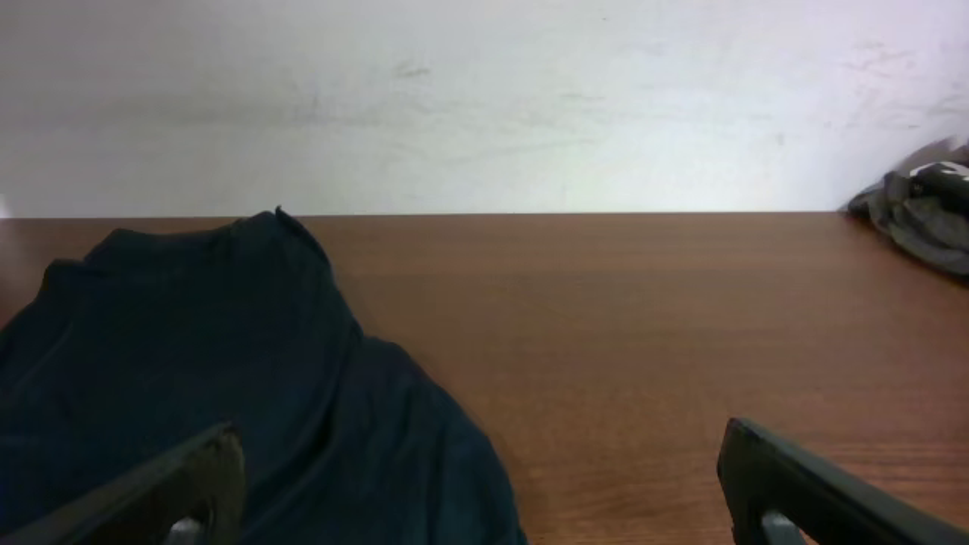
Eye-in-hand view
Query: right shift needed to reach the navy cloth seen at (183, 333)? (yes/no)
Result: No.
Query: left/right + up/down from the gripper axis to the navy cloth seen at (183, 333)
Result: Left: 23.4 centimetres, down: 13.6 centimetres.
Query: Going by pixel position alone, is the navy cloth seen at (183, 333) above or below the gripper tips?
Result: Above.
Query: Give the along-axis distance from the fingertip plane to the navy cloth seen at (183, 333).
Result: 24.7 centimetres.
